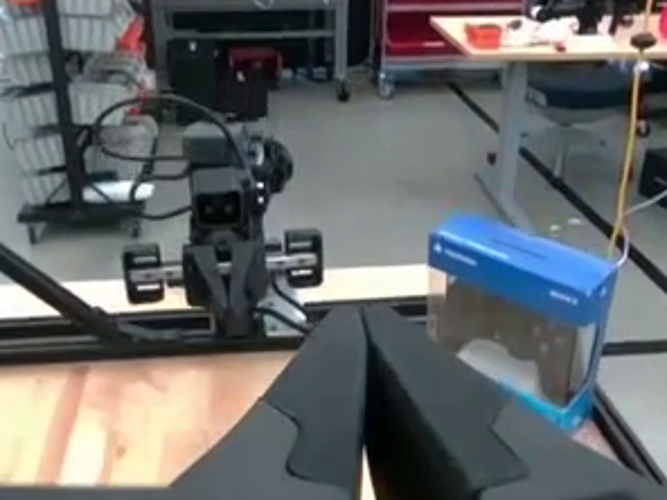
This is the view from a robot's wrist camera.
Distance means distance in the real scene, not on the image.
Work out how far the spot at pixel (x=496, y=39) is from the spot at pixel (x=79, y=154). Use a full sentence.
The distance of the spot at pixel (x=496, y=39) from the spot at pixel (x=79, y=154) is about 5.3ft.
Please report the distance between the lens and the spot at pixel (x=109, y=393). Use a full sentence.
From where the picture was taken, the spot at pixel (x=109, y=393) is about 2.6ft away.
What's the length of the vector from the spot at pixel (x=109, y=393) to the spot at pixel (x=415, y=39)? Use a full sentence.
A string stretched from the spot at pixel (x=109, y=393) to the spot at pixel (x=415, y=39) would measure 13.1ft.
